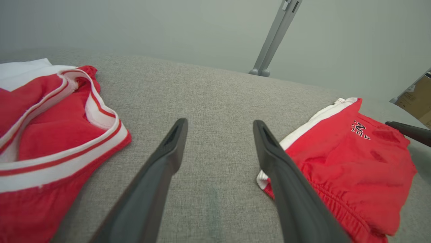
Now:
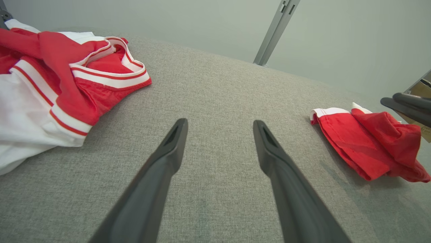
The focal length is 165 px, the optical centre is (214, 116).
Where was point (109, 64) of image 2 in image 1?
[61, 124]
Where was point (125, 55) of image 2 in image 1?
[90, 96]
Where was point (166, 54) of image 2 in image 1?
[152, 82]
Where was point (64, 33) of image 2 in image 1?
[4, 67]
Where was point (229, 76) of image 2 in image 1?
[238, 106]
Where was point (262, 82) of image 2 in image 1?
[278, 109]
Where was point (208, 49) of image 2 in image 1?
[202, 58]
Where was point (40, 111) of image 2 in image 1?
out of view
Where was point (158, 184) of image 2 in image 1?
on the gripper
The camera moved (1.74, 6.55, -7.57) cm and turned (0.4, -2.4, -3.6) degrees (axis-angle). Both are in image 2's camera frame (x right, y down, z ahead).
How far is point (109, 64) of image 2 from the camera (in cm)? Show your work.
Match in image 1: (61, 124)
Lens distortion: too large to triangulate
Depth ≈ 20.0 cm
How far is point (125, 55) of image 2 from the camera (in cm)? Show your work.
Match in image 1: (90, 96)
Lens distortion: small
With the camera's turn undone = (90, 96) rotated by (-0.4, 2.4, 3.6) degrees = (102, 90)
Disparity in y = 90 - 55 = 35 px
Pixels from centre = 90 - 116 = -26 px
Depth = (focal length * move down - pixels from centre * move ahead) / disparity = (165 * 6.55 - (-26) * (-7.57)) / 35 = (1080.75 - 196.82) / 35 = 883.93 / 35 = 25.3 cm
